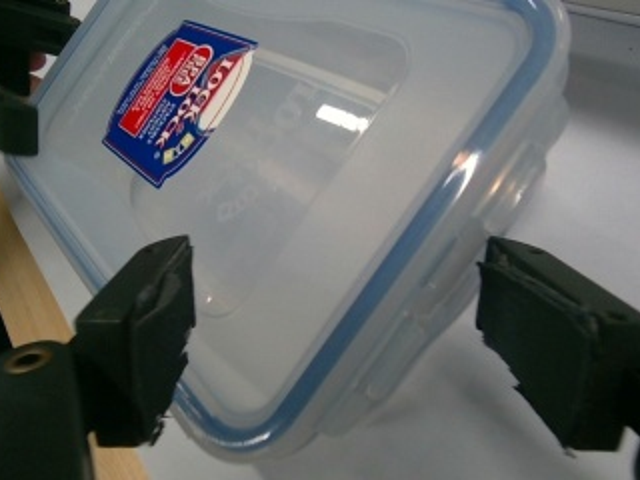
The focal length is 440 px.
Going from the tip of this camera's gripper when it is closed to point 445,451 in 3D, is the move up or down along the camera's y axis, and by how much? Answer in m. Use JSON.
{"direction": "down", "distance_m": 0.058}

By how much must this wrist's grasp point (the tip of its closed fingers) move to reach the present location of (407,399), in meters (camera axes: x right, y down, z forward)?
(0.025, 0.045, 0.030)

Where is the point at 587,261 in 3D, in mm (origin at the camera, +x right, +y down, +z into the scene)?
(83, 7, 138)

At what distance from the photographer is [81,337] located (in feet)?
0.222

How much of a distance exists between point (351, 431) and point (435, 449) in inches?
1.07

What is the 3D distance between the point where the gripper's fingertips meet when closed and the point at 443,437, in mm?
68

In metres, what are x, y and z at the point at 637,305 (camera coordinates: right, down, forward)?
(0.091, 0.019, 0.129)

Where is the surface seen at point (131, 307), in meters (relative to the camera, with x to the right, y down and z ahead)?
(-0.031, 0.011, 0.069)

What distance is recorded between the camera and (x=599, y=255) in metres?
0.138

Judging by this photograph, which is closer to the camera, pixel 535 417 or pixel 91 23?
pixel 535 417

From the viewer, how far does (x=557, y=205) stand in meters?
0.148

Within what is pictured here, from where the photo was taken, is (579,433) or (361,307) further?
(361,307)

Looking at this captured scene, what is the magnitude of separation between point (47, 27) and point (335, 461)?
235mm

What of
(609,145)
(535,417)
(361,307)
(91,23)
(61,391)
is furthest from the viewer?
(91,23)

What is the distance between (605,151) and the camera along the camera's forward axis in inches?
5.87

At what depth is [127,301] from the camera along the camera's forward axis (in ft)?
0.231

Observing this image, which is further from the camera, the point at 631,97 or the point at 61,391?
the point at 631,97

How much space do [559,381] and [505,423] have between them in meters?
0.069

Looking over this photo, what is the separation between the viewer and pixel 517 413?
13.0 centimetres

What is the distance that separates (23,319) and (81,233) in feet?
0.475

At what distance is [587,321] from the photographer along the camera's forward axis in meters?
0.064

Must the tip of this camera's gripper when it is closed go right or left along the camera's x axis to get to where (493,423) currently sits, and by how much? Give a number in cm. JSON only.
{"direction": "right", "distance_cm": 4.8}

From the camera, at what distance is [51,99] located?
0.569 ft

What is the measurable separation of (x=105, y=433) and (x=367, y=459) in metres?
0.096

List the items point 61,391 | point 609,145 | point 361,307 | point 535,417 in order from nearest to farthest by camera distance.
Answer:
point 61,391 → point 361,307 → point 535,417 → point 609,145

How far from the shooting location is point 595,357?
0.063 metres

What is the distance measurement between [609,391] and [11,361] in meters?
0.091
